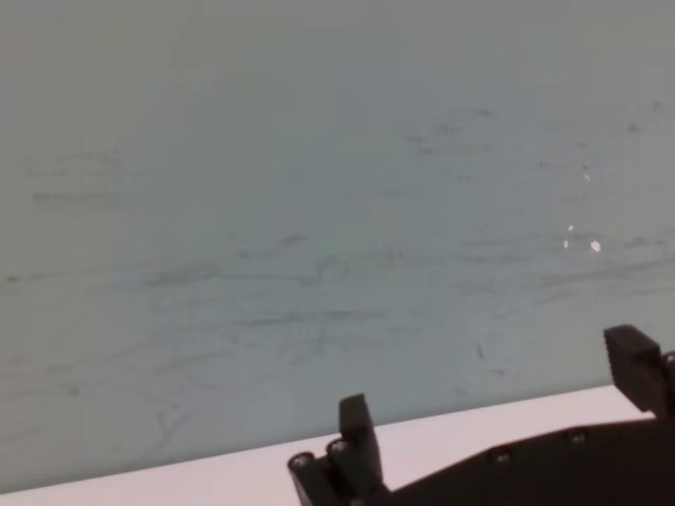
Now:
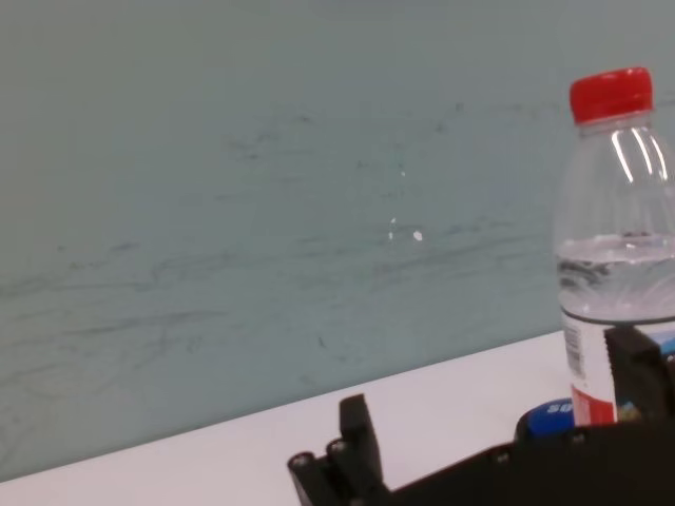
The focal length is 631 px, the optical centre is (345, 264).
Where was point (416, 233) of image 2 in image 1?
[594, 243]
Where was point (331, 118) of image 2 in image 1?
[515, 112]
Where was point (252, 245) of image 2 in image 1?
[418, 245]
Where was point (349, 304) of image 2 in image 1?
[513, 315]
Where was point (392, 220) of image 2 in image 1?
[570, 227]
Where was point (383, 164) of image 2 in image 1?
[566, 166]
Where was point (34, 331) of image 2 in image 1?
[198, 318]
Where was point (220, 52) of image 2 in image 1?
[407, 37]
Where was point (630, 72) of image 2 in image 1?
out of view
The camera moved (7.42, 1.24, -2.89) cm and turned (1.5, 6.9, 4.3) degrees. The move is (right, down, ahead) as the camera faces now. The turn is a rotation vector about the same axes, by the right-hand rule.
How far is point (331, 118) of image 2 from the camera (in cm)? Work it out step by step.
Same point in image 1: (515, 112)
Lens distortion: small
Corrected for the turn = (515, 112) rotated by (-1.5, -6.9, -4.3) degrees = (424, 124)
Parallax in x = 424 - 331 = 93 px
Pixels from centre = 424 - 345 = 79 px
Depth = (focal length * move right - pixels from centre * move ahead) / parallax = (631 * 7.42 - 79 * (-2.89)) / 93 = (4682.02 - (-228.31)) / 93 = 4910.33 / 93 = 52.8 cm
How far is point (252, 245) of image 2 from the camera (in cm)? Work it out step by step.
Same point in image 1: (418, 245)
Lens distortion: small
Corrected for the turn = (418, 245) rotated by (-1.5, -6.9, -4.3) degrees = (341, 259)
Parallax in x = 341 - 252 = 89 px
Pixels from centre = 341 - 345 = -4 px
Depth = (focal length * move right - pixels from centre * move ahead) / parallax = (631 * 7.42 - (-4) * (-2.89)) / 89 = (4682.02 - 11.56) / 89 = 4670.46 / 89 = 52.5 cm
